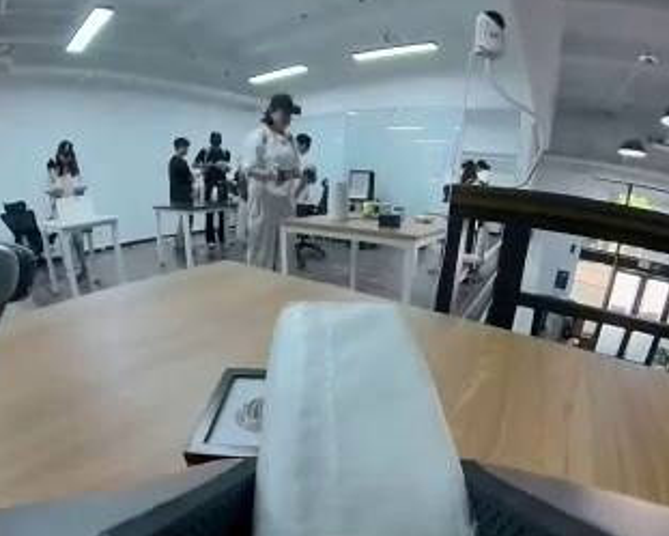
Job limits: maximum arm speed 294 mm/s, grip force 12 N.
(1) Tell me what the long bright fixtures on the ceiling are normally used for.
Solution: Lighting the room
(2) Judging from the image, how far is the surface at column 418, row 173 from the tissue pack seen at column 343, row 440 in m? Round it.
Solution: 5.5 m
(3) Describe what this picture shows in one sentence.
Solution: A gripper holds a soft white object above a wooden table with a black-framed item on it, while several people stand at tables in the room behind.
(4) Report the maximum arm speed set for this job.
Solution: 294 mm/s
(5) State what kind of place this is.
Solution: It is a large indoor workspace with white walls, several tables and ceiling lights.
